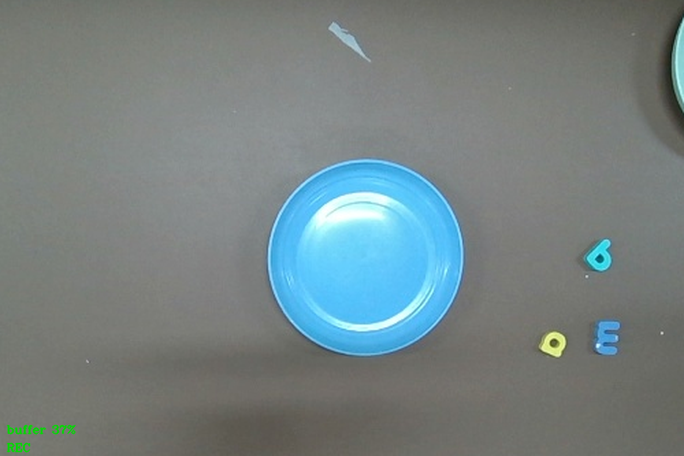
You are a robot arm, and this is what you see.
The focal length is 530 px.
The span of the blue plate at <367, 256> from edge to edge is 200 mm.
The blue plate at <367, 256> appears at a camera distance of 551 mm.
